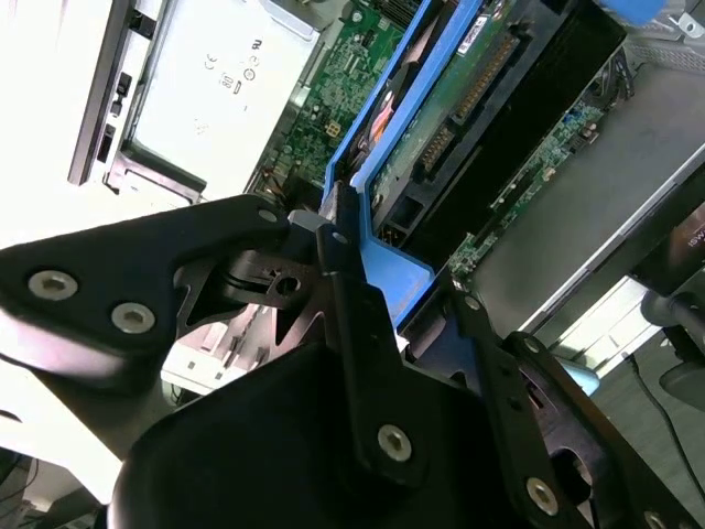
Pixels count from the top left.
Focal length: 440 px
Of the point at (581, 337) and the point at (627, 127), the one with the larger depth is the point at (581, 337).
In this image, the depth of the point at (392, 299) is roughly 138 mm.
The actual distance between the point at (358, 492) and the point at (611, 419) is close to 2219 mm.
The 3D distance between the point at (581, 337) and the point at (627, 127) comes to 297 mm.
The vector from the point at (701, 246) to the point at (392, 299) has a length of 500 mm.
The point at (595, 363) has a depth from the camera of 582 mm.
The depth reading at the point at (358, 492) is 61 mm.
